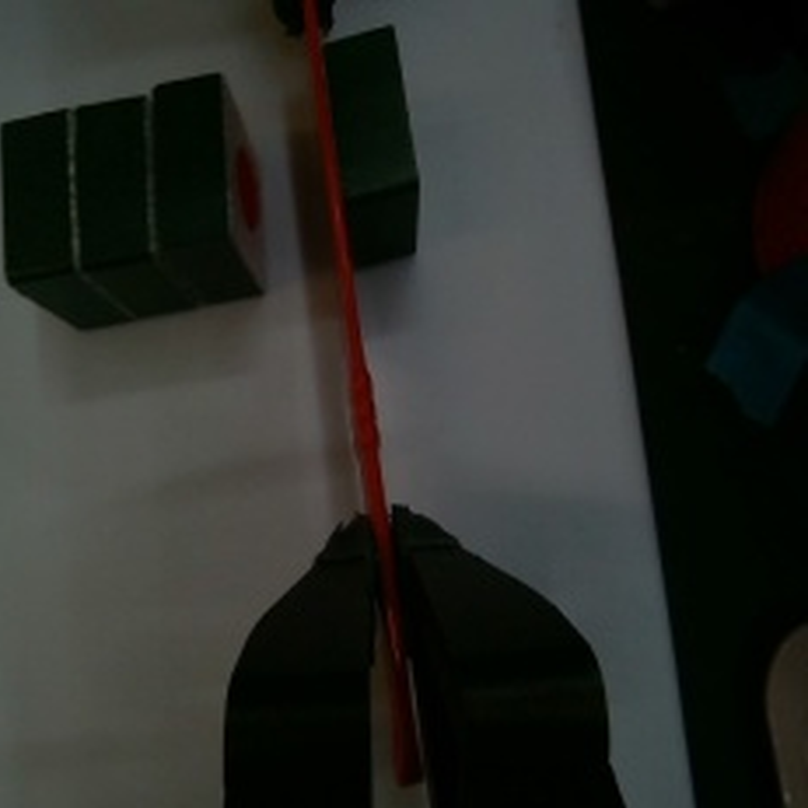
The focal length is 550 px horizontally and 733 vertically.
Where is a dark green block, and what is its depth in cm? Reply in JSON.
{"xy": [379, 180], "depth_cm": 12.4}
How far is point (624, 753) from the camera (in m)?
0.138
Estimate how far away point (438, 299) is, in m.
0.151
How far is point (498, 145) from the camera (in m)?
0.154
